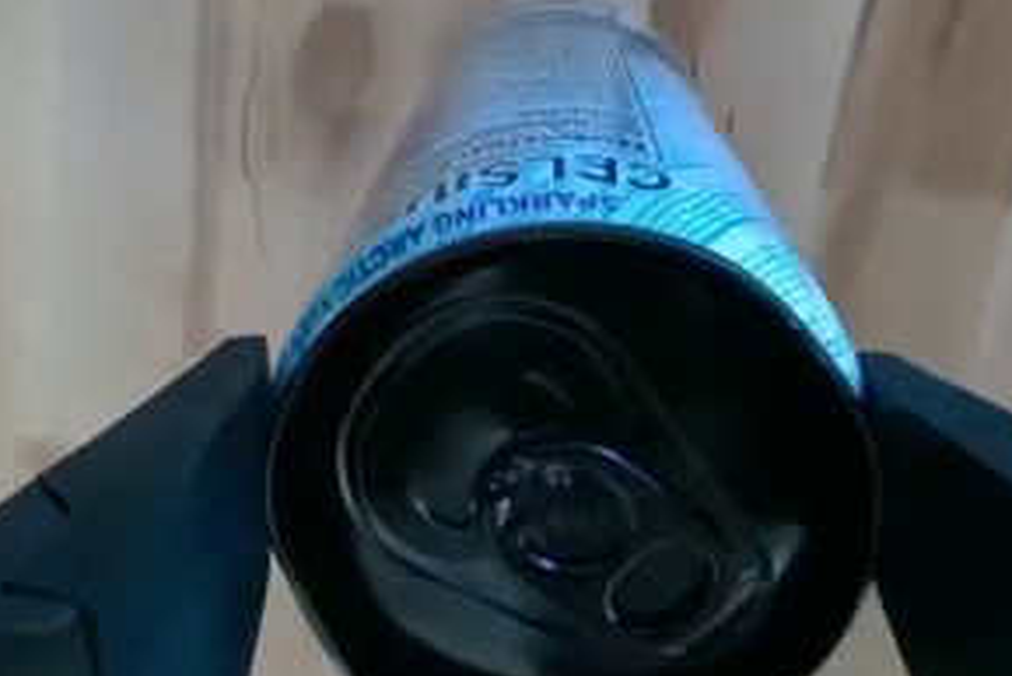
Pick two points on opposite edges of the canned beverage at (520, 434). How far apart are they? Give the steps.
Real size ~ 5.2 cm
Edges: (295, 580), (796, 258)
Apparent size = sqrt((796 - 295)**2 + (580 - 258)**2) = 596 px
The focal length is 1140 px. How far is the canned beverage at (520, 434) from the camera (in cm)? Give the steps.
Depth = focal length * real size / apparent size = 1140 * 5.2 / 596 = 9.9 cm
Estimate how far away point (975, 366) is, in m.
0.262
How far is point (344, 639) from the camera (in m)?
0.101
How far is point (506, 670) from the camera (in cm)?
10.2
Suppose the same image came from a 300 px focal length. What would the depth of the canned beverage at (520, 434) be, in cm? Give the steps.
Depth = focal length * real size / apparent size = 300 * 5.2 / 596 = 2.6 cm
